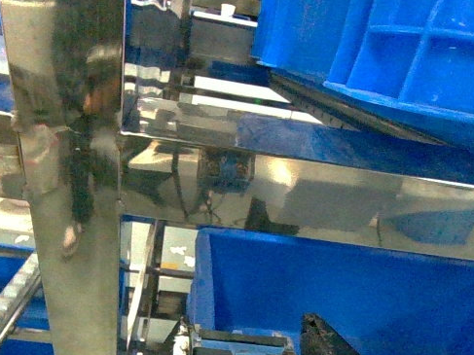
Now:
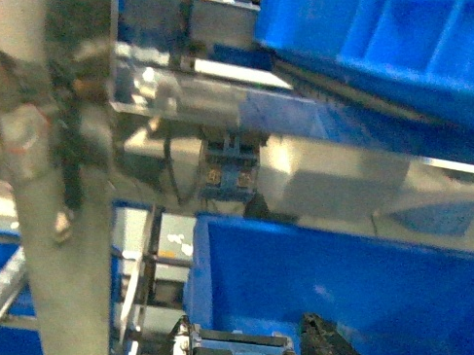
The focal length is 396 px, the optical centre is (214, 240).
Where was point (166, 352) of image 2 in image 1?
on the gripper
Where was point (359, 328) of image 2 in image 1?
[360, 335]
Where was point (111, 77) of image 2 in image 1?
[119, 106]
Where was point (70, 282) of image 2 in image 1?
[80, 291]
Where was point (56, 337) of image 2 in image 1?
[66, 345]
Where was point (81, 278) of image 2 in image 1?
[90, 287]
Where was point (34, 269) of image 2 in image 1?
[46, 280]
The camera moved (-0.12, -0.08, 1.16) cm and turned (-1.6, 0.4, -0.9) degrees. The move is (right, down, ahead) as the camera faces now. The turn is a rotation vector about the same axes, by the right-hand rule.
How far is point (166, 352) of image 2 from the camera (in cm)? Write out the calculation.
In image 1: it moves with the camera, so can't triangulate
Depth ~ 7.7 cm
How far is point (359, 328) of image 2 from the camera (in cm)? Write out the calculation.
In image 1: (360, 335)
Lens distortion: small
Corrected for the turn = (360, 335) rotated by (1.6, -0.4, 0.9) degrees = (355, 325)
Parallax in x = 355 - 359 = -4 px, too small to triangulate
Depth ~ 65.5 cm
